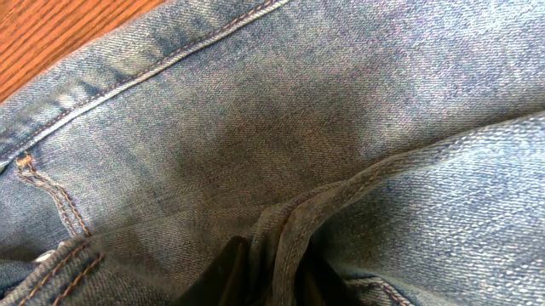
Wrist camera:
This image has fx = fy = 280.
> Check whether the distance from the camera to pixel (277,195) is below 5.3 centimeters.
No.
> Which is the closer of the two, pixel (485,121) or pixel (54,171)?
Pixel (485,121), by the look of it.
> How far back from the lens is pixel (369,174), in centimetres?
About 8.3 centimeters from the camera.
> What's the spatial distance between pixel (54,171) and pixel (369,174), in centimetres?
Around 12.3 centimeters, point to point.
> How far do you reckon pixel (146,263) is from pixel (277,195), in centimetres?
Looks like 5.9 centimeters.
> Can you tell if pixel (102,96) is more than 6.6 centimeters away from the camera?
Yes.
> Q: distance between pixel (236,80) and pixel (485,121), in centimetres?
They're about 7.7 centimeters apart.
